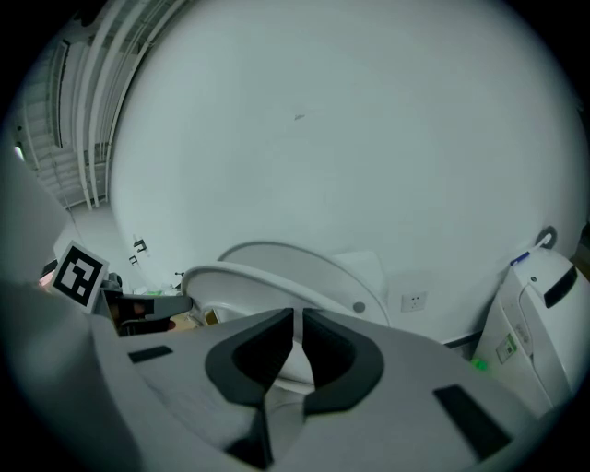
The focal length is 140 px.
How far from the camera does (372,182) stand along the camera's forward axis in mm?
285

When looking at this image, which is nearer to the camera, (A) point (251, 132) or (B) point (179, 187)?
(A) point (251, 132)

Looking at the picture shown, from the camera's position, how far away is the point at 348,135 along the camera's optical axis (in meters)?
0.262

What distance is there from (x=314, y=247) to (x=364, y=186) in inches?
7.96

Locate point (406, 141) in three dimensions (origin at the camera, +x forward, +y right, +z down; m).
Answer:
(0.225, 0.242, -0.216)

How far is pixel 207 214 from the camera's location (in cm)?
47.2

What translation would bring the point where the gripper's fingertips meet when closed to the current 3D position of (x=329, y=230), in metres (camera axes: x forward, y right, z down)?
(0.252, 0.092, -0.075)

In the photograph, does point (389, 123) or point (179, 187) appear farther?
point (179, 187)

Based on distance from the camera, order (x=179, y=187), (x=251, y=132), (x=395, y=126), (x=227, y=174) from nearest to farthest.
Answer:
1. (x=395, y=126)
2. (x=251, y=132)
3. (x=227, y=174)
4. (x=179, y=187)

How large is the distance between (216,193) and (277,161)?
24.8cm

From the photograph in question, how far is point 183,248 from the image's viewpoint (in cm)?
59.0

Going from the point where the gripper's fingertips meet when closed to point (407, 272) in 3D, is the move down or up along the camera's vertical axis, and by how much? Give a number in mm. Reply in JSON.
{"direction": "down", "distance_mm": 45}

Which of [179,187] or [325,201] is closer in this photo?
[325,201]

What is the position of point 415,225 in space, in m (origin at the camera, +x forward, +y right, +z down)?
(0.286, 0.294, -0.033)

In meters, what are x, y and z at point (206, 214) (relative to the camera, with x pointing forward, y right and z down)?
(0.474, -0.342, -0.092)

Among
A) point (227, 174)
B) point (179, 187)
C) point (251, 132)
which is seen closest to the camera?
point (251, 132)

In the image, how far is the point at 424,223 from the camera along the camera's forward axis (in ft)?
0.901

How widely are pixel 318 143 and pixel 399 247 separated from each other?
0.333 meters

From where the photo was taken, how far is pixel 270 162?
1.115 feet

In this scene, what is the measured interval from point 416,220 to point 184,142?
2.667 ft

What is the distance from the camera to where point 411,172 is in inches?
9.74

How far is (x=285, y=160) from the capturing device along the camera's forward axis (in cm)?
32.7

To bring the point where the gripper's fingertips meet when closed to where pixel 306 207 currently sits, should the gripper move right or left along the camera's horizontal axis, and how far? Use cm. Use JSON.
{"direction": "right", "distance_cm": 3.2}

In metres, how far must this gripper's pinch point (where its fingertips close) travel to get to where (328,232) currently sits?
0.279

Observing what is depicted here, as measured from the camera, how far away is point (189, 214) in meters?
0.504

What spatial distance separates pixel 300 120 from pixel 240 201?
0.284 meters

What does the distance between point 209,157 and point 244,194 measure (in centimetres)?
19.6
